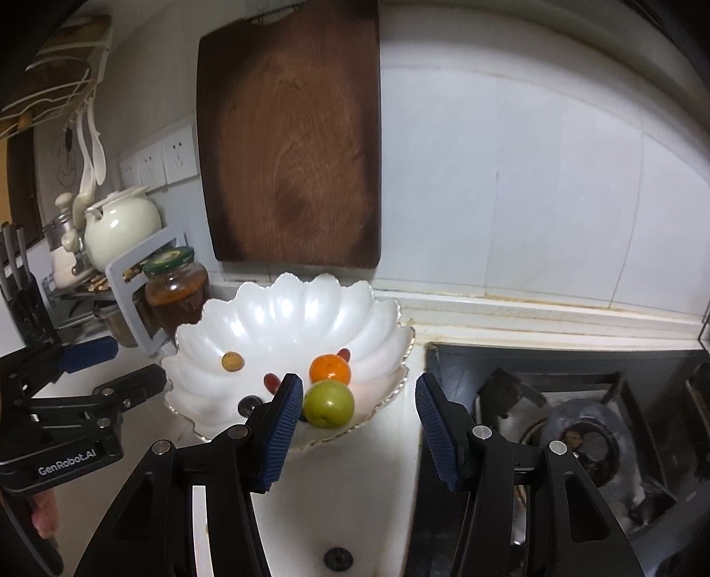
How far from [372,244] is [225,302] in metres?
0.219

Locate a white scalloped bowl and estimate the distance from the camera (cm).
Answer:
[288,310], 39.2 cm

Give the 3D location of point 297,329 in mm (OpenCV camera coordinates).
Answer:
(-87, 36, 385)

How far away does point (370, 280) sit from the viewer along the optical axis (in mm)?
403

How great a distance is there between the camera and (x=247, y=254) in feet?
1.259

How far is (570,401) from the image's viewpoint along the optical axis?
0.196m

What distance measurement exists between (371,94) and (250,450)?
1.071ft

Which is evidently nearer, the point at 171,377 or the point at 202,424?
the point at 202,424

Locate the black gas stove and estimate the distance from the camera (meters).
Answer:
(577,426), 0.177 meters

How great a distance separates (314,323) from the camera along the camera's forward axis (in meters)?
0.390

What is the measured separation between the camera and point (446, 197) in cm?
31.4

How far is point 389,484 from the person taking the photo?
204 mm

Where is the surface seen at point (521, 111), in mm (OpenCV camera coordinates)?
(198, -236, 227)

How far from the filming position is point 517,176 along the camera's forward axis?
0.902 feet

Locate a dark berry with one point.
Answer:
[338,559]

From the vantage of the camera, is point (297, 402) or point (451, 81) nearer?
point (297, 402)

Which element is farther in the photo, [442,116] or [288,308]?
[288,308]

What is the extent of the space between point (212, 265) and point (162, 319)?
16.9cm

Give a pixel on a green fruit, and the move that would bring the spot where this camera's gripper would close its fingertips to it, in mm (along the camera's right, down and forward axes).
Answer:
(329, 404), offset (-26, 49, 96)

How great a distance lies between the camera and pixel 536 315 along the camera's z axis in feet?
1.162

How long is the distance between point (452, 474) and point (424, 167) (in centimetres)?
32.6
